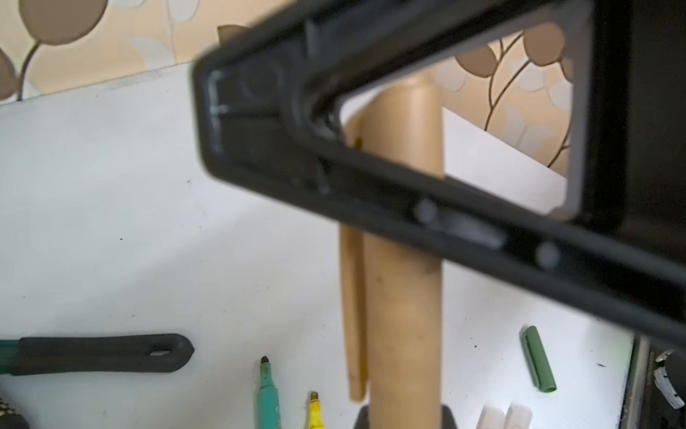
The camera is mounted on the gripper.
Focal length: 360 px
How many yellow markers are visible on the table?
There is one yellow marker visible.

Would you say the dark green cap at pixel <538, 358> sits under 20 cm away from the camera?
no

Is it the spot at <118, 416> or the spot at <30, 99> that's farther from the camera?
the spot at <30, 99>

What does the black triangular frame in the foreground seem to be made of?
It seems to be made of black plastic.

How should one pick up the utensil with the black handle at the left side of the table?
It should be grasped firmly around the middle of its black handle.

